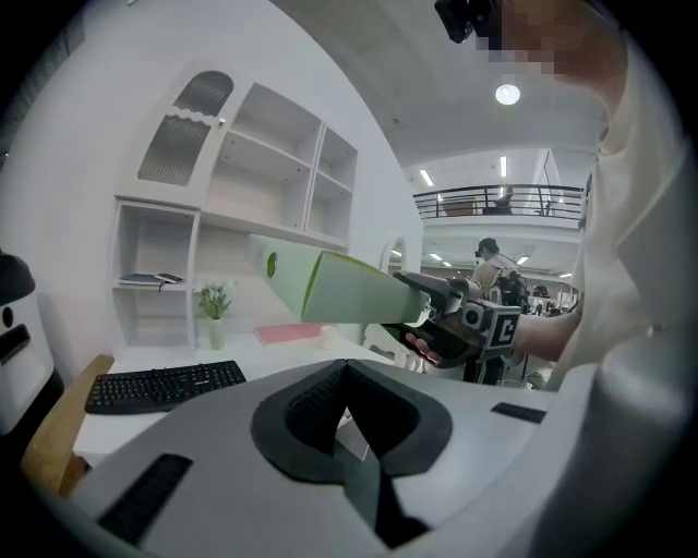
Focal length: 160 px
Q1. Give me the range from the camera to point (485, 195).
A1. 3.05 meters

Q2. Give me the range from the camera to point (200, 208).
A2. 0.39 meters

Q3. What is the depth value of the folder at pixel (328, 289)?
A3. 0.13 meters

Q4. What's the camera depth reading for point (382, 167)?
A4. 1.46 meters

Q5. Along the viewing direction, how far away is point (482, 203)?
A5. 3.15 meters

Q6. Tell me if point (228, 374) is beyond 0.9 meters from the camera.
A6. no

